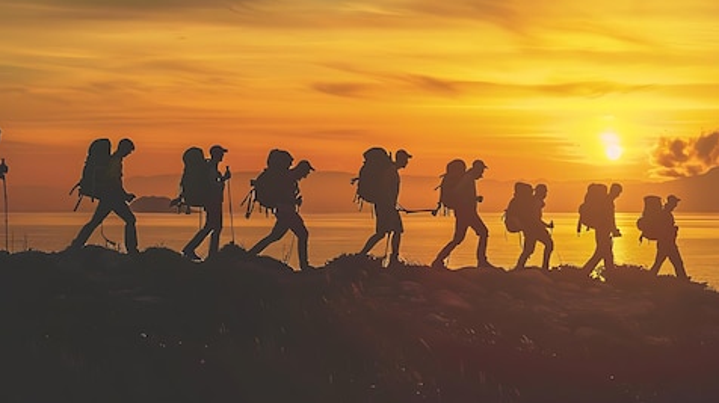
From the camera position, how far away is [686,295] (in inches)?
966

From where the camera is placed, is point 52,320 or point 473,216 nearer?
point 52,320

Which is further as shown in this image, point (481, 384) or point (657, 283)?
point (657, 283)

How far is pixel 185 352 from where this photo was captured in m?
16.5

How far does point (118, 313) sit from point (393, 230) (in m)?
6.65

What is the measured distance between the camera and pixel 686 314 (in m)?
23.0

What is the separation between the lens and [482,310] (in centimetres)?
2133

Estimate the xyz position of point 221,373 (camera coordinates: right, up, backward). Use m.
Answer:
(-1.85, -2.31, -15.85)

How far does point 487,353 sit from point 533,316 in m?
3.48

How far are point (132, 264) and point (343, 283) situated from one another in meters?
3.75

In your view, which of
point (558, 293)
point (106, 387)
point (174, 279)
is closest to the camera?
point (106, 387)

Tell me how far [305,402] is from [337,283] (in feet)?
19.1

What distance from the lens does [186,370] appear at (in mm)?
15863

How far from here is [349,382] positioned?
52.4 ft

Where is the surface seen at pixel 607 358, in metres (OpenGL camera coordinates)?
(4.02, -2.54, -19.24)

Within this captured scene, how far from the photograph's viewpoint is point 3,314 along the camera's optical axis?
17.6 metres

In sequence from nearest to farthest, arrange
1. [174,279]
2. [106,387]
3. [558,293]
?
[106,387] < [174,279] < [558,293]

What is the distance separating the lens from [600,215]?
86.9ft

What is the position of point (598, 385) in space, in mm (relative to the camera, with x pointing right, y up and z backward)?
(3487, -2685, -17339)

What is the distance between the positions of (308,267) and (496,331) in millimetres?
4288

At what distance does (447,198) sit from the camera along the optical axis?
79.2 feet

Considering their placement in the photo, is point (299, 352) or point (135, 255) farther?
point (135, 255)

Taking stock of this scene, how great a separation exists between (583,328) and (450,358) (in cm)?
398
